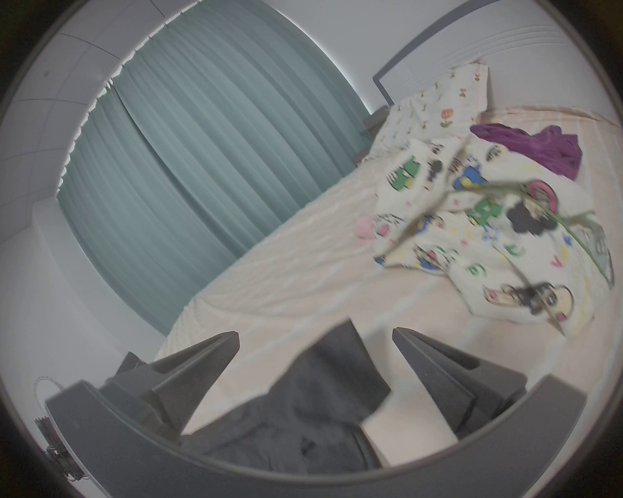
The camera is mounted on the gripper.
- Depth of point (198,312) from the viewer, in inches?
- Looks like 28.0 inches.
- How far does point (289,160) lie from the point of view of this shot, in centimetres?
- Close to 119.4 centimetres.
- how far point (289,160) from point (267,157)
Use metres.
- Around 0.167 metres, point to point.
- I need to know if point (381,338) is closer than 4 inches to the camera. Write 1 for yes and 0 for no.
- 0
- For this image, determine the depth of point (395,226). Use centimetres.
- Maybe 19.4 centimetres.
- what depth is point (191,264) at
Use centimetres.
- Roughly 136.8 centimetres.
